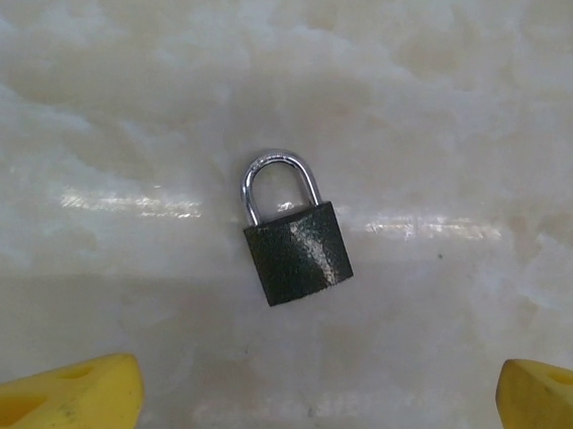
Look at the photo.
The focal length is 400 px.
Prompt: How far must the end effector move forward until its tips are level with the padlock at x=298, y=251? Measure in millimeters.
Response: 49 millimeters.

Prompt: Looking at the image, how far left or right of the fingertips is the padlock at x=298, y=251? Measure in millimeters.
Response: 7 millimeters left.

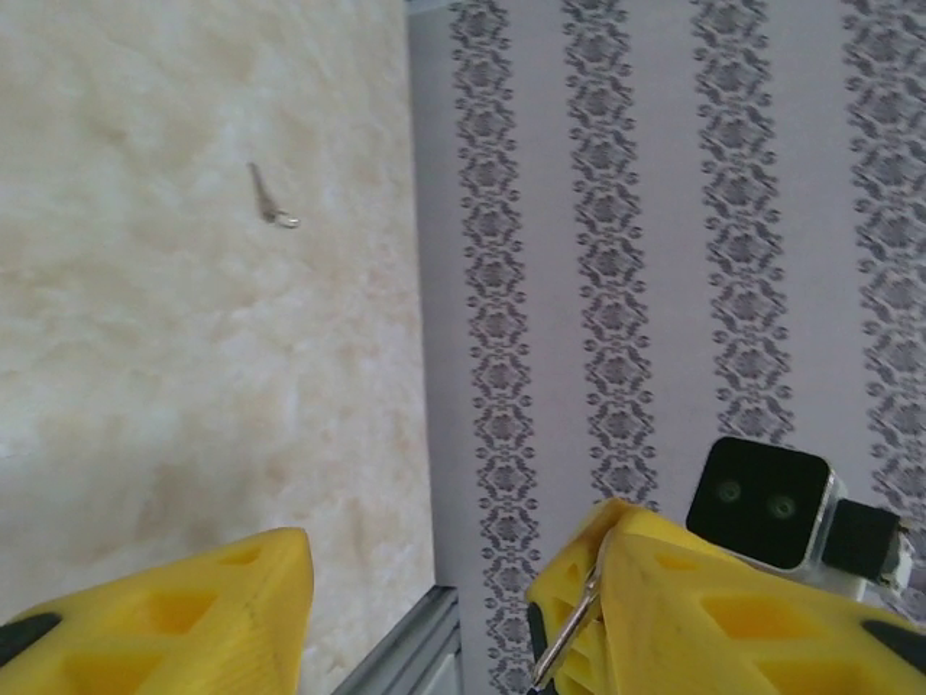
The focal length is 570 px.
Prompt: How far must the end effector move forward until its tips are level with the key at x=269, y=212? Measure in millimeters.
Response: 318 millimeters.

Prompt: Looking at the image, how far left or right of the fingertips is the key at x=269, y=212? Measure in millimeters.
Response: 128 millimeters left.

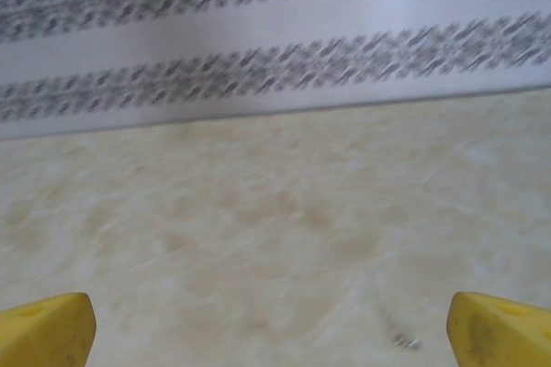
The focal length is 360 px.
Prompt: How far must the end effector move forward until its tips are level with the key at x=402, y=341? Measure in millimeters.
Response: 133 millimeters.

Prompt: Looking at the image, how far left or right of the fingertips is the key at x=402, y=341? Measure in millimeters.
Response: 108 millimeters right.

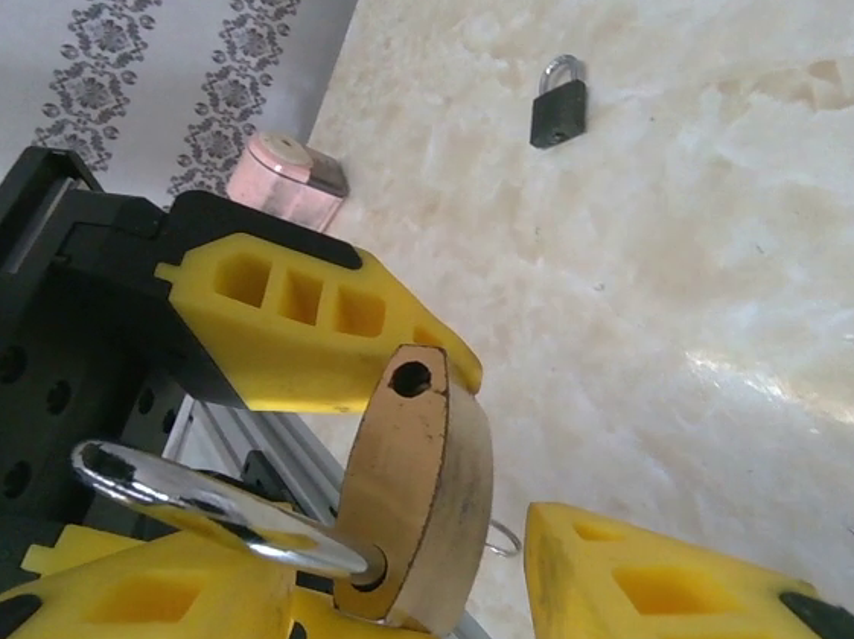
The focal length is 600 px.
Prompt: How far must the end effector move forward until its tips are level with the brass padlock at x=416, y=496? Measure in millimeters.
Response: 7 millimeters.

